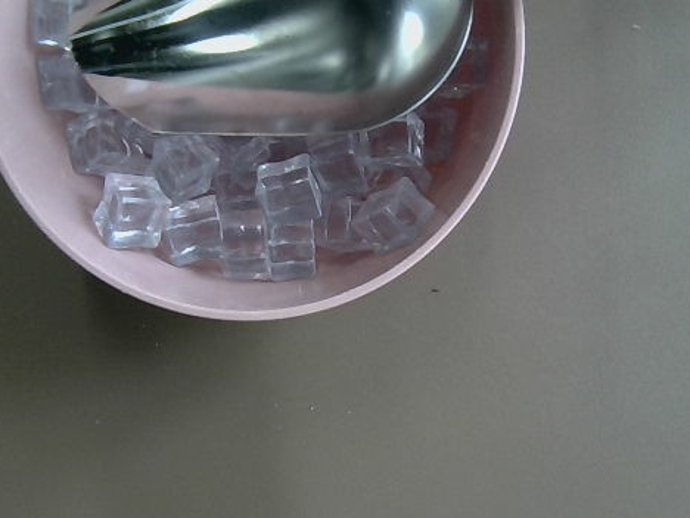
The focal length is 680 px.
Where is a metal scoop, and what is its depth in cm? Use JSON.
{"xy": [215, 49], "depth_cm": 24.5}
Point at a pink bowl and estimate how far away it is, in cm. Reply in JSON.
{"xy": [25, 137], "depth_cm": 25.9}
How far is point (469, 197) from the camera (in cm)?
24.4
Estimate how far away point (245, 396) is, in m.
0.344
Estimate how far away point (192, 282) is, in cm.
27.7
